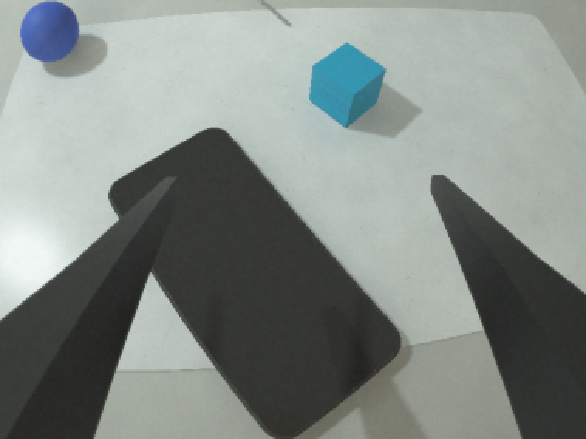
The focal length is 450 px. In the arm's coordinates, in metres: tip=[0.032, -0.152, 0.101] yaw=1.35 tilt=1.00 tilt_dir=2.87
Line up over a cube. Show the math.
Cube: pixel (345, 84)
Going straight down, the gripper lands at: (295, 258)
Offset right in the picture ≈ 0.026 m
Offset up in the picture ≈ 0.091 m
Picture right, in the arm's axes = (cos(yaw), sin(yaw)) = (cos(1.35), sin(1.35)) = (0.219, 0.976)
Picture up, in the arm's axes = (-sin(yaw), cos(yaw)) = (-0.976, 0.219)
Move = offset right × picture right + offset up × picture up = 0.026 × (0.219, 0.976) + 0.091 × (-0.976, 0.219) = (-0.083, 0.045) m
Goal = tip + move = (0.032, -0.152) + (-0.083, 0.045) = (-0.051, -0.107) m
Distance to move = √((-0.083)² + 0.045²) = 0.094 m
Lined up before the move (within 0.02 m)? 0.094 ≥ 0.02, so no
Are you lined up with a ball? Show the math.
Ball: pixel (50, 31)
Going straight down, the gripper lands at: (295, 258)
Offset right in the picture ≈ -0.160 m
Offset up in the picture ≈ 0.131 m
Picture right, in the arm's axes = (cos(yaw), sin(yaw)) = (cos(1.35), sin(1.35)) = (0.219, 0.976)
Picture up, in the arm's axes = (-sin(yaw), cos(yaw)) = (-0.976, 0.219)
Move = offset right × picture right + offset up × picture up = -0.160 × (0.219, 0.976) + 0.131 × (-0.976, 0.219) = (-0.163, -0.127) m
Goal = tip + move = (0.032, -0.152) + (-0.163, -0.127) = (-0.131, -0.279) m
Distance to move = √((-0.163)² + (-0.127)²) = 0.207 m
Lined up (within 0.02 m)? 0.207 ≥ 0.02, so no
